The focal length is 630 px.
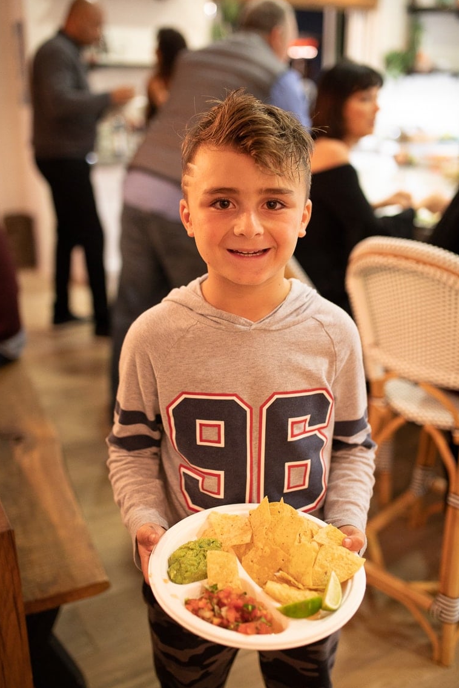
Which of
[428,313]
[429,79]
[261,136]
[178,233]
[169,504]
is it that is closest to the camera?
[261,136]

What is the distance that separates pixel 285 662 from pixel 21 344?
1642 mm

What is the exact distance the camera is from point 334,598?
82 centimetres

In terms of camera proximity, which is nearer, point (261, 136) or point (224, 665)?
point (261, 136)

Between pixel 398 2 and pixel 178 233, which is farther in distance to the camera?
pixel 398 2

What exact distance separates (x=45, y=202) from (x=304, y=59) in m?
3.88

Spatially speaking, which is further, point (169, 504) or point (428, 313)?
point (428, 313)

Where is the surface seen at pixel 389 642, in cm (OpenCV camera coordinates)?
(44, 82, 174)

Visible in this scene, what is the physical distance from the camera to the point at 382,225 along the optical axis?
2092mm

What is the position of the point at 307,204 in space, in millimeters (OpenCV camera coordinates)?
(118, -211, 961)

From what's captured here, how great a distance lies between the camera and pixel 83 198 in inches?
154

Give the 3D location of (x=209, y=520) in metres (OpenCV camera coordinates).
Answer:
(-0.03, 0.26, 0.92)

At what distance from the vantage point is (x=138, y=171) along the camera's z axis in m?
2.20

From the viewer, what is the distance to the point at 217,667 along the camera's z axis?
1095mm

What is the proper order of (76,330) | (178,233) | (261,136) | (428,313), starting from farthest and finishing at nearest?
(76,330), (178,233), (428,313), (261,136)

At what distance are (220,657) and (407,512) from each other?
1397 millimetres

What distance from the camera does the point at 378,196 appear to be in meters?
3.91

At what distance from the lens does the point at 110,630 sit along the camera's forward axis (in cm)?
179

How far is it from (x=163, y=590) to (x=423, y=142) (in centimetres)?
365

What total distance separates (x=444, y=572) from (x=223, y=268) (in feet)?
3.78

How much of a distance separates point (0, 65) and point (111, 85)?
1103 millimetres

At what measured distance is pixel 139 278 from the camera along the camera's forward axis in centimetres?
235

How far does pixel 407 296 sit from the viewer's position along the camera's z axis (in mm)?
1603
